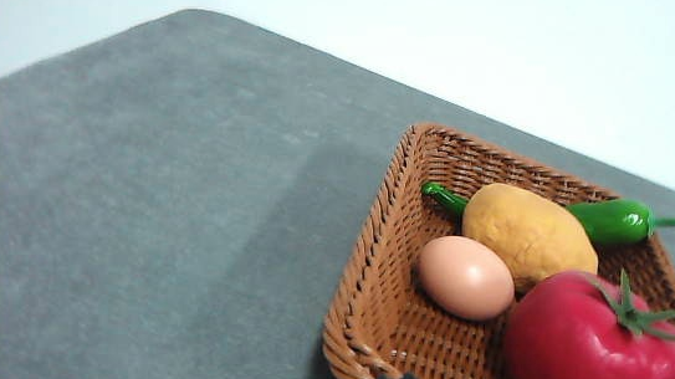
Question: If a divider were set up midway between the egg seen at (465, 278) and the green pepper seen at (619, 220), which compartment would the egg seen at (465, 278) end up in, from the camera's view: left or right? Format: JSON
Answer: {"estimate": "left"}

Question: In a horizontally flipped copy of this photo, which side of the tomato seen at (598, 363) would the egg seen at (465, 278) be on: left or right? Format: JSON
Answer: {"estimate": "right"}

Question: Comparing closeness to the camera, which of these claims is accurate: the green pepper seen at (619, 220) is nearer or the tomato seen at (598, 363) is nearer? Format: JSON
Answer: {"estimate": "the tomato is nearer"}

